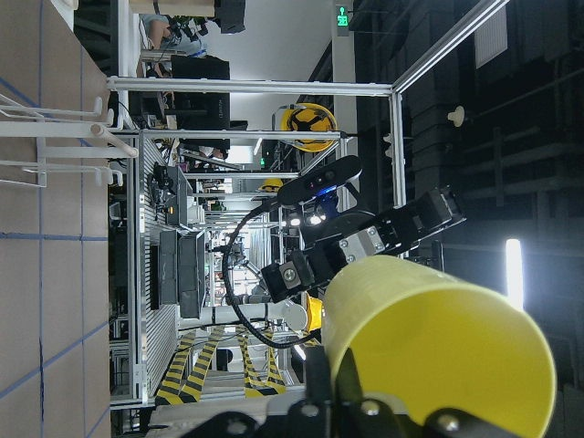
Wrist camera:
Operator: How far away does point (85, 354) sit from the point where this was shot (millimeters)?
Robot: 1031 mm
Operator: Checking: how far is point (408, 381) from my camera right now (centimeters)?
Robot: 19.5 cm
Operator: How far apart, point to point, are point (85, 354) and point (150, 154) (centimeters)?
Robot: 113.6 cm
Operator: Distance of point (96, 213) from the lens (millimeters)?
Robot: 1140 mm
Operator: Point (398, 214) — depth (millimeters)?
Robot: 309 mm
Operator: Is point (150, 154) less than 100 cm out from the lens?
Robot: nope
